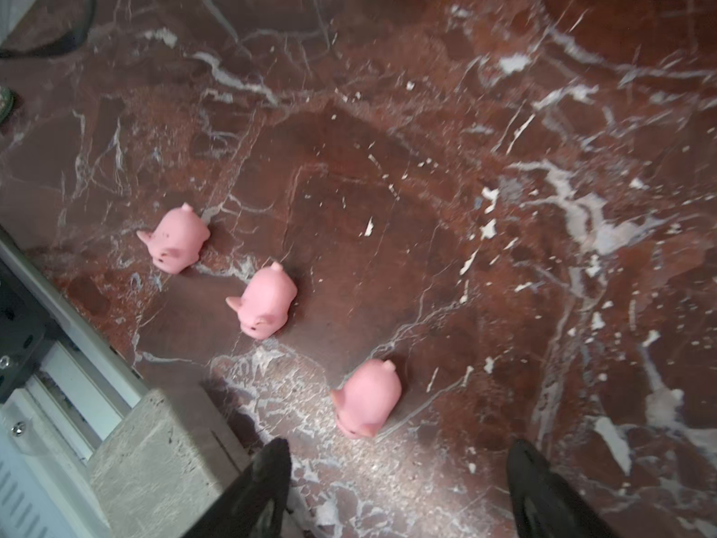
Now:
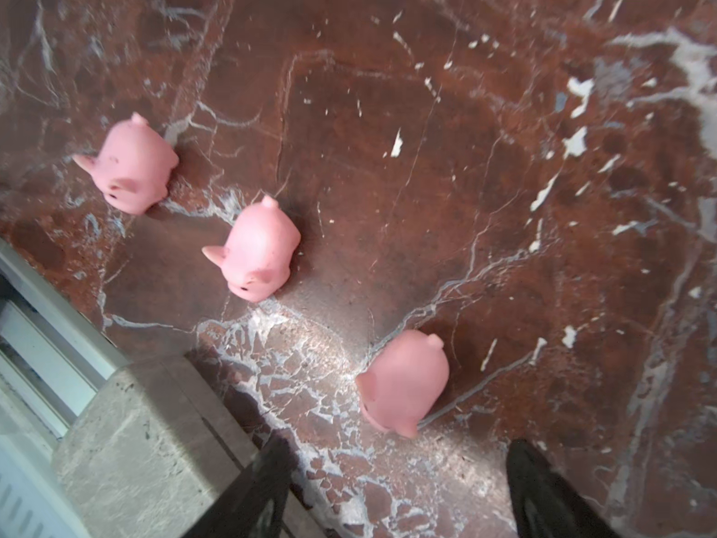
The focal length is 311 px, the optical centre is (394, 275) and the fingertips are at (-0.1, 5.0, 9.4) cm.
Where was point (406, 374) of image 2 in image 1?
[369, 390]
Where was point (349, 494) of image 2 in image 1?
[324, 498]
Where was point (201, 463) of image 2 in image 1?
[210, 462]
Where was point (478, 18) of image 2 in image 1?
[424, 148]
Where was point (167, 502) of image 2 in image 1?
[180, 495]
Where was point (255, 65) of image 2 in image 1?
[272, 171]
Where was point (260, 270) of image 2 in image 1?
[266, 314]
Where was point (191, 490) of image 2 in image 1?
[200, 483]
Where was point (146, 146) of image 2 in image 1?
[190, 225]
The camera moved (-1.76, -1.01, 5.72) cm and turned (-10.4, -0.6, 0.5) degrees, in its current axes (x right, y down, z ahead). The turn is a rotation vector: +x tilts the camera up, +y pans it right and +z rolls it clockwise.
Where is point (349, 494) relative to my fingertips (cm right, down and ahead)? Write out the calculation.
Same point in image 1: (324, 498)
Lens distortion: small
Corrected for the turn = (324, 498) rotated by (10.4, 0.6, -0.5) degrees = (336, 422)
Disparity in y = 422 - 494 = -72 px
Pixels from centre = 422 - 275 = 147 px
Depth = (focal length * move down - pixels from centre * move ahead) / disparity = (311 * (-1.01) - 147 * 5.72) / (-72) = (-314.11 - 840.84) / (-72) = -1154.95 / (-72) = 16.0 cm
Right of the camera ≈ -2.3 cm
Down from the camera ≈ 10.5 cm
From the fingertips = (right, down, depth) - fingertips = (-2.3, 10.5, 16.0) - (-0.1, 5.0, 9.4) = (-2.2, 5.5, 6.6) cm
Between the fingers? no
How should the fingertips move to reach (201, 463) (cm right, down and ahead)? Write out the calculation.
Same point in image 1: (210, 462)
Lens distortion: small
Corrected for the turn = (210, 462) rotated by (10.4, 0.6, -0.5) degrees = (231, 393)
Disparity in y = 393 - 463 = -70 px
Pixels from centre = 393 - 275 = 118 px
Depth = (focal length * move down - pixels from centre * move ahead) / disparity = (311 * (-1.01) - 118 * 5.72) / (-70) = (-314.11 - 674.96) / (-70) = -989.07 / (-70) = 14.1 cm
Right of the camera ≈ -8.8 cm
Down from the camera ≈ 8.0 cm
From the fingertips = (right, down, depth) - fingertips = (-8.8, 8.0, 14.1) - (-0.1, 5.0, 9.4) = (-8.7, 3.0, 4.7) cm
Between the fingers? no
